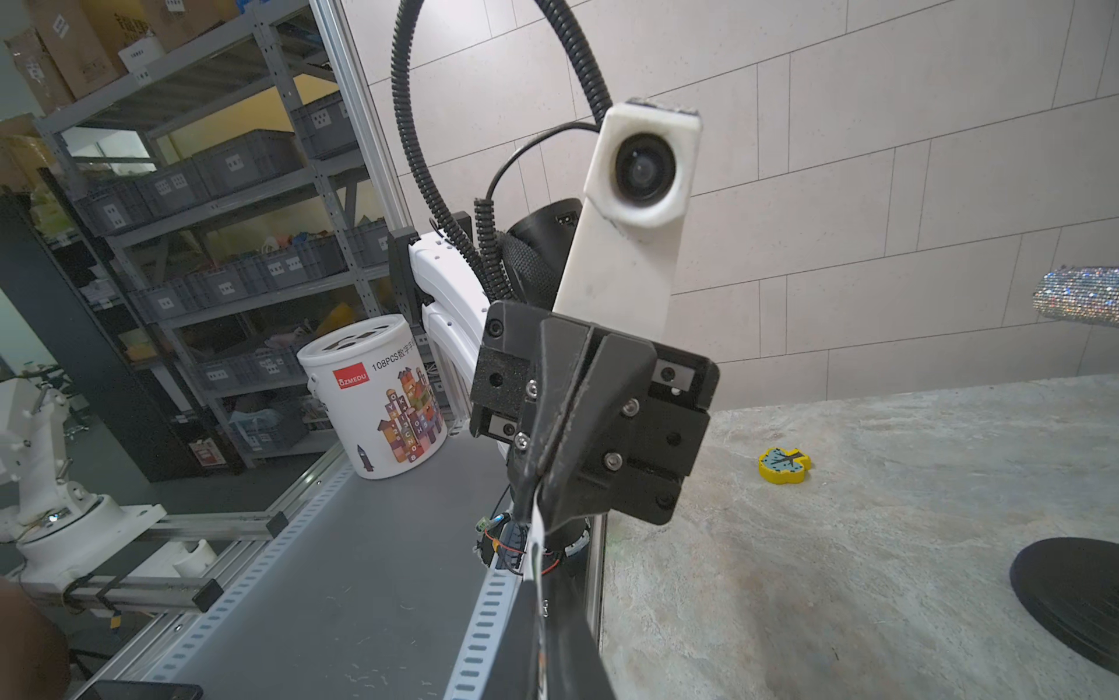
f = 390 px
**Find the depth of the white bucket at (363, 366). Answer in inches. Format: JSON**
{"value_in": 24.0}

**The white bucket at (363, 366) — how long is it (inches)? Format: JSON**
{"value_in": 10.5}

